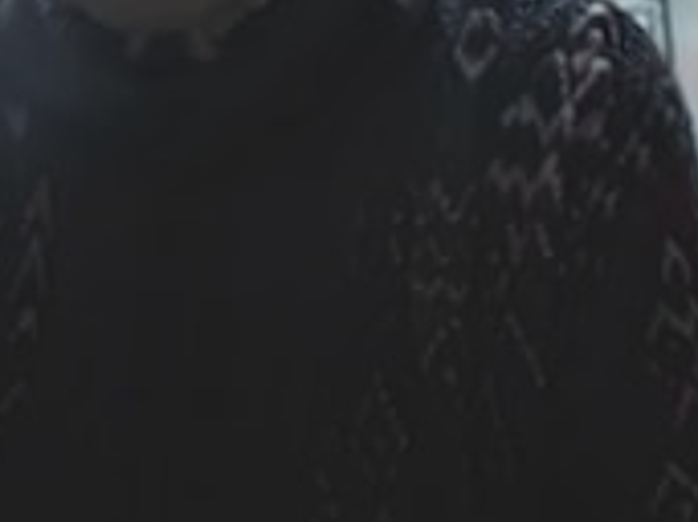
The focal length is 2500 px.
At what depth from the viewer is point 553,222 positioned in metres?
1.29

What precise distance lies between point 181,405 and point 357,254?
121 mm

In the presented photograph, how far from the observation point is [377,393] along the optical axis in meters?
1.30

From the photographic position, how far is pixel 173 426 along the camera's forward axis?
51.0 inches

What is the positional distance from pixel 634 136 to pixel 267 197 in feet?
0.63

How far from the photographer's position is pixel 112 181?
52.0 inches

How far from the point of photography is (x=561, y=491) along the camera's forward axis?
1259 millimetres

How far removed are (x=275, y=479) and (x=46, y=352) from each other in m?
0.14

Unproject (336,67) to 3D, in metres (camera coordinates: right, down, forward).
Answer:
(-0.01, -0.10, 1.34)

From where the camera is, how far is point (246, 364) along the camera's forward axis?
1299mm

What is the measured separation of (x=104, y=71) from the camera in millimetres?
1322

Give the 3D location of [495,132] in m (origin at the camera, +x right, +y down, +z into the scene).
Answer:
(0.08, -0.07, 1.33)

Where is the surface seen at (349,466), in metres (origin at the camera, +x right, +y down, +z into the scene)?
(0.00, 0.11, 1.29)

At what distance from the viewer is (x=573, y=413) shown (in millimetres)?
1254

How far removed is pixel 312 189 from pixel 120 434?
16 cm

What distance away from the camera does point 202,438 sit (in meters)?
1.29
